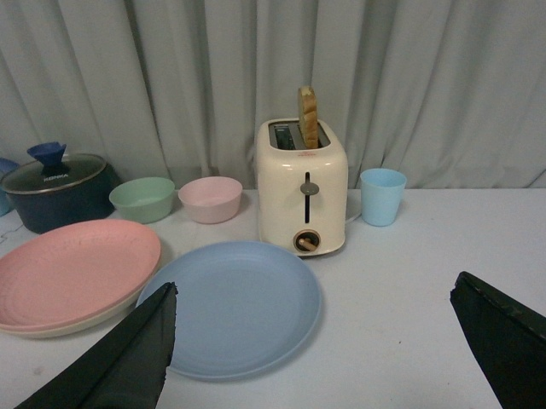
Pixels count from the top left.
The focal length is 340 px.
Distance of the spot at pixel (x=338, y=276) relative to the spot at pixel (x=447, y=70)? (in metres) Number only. 0.40
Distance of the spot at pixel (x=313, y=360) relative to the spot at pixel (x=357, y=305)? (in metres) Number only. 0.10
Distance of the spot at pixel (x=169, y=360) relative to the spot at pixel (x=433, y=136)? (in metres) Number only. 0.66
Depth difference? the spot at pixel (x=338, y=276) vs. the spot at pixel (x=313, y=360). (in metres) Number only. 0.12
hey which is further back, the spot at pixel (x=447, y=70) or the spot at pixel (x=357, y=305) spot at pixel (x=447, y=70)
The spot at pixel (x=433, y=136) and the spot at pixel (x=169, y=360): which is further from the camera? spot at pixel (x=433, y=136)
